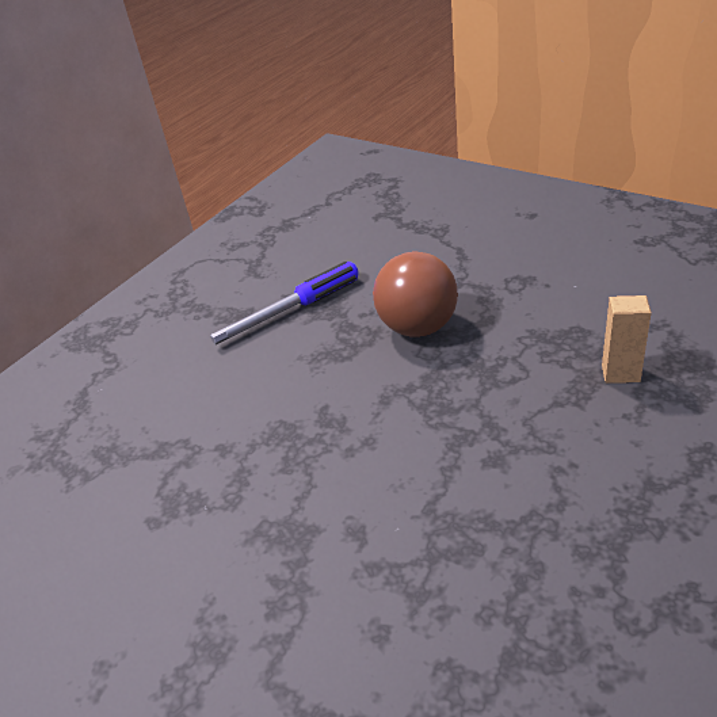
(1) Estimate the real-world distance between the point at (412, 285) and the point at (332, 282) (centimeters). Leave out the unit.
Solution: 9.6
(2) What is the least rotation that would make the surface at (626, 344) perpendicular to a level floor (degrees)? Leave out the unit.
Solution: 0
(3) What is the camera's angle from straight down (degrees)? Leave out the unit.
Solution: 49
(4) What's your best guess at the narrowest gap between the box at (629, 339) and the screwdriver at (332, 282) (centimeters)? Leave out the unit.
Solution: 19.2
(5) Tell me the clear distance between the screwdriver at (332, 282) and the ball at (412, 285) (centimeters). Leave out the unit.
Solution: 4.5
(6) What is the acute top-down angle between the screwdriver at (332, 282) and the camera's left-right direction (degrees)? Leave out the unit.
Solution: 35
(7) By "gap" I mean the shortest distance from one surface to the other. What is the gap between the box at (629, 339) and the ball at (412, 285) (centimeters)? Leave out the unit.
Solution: 9.8
